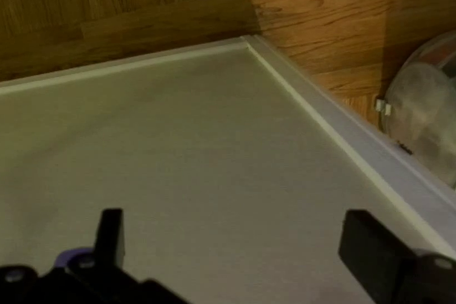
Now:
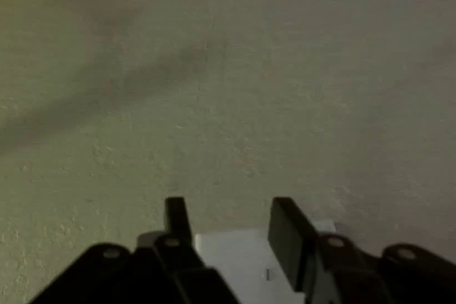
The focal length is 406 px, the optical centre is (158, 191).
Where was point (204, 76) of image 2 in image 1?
hidden
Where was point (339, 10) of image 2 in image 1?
[209, 233]
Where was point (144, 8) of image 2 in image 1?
[63, 209]
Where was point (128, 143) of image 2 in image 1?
out of view
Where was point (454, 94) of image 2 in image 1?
out of view
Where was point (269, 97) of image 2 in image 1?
out of view
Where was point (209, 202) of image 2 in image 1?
out of view
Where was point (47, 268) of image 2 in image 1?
out of view
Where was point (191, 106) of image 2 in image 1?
out of view
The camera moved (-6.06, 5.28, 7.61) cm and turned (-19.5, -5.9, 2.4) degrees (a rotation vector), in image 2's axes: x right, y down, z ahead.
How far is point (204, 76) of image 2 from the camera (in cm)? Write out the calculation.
Same point in image 1: hidden, so can't triangulate
Depth by eye ~ 36.4 cm
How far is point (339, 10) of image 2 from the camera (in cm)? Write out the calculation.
Same point in image 1: (209, 233)
Lens distortion: small
Corrected for the turn = (209, 233) rotated by (19.5, 5.9, -2.4) degrees = (253, 89)
Shift in x = 253 - 339 = -86 px
Pixels from centre = 253 - 158 = 95 px
Depth = (focal length * move right - pixels from centre * move ahead) / shift = (406 * (-6.06) - 95 * 7.61) / (-86) = (-2460.36 - 722.95) / (-86) = -3183.31 / (-86) = 37.0 cm
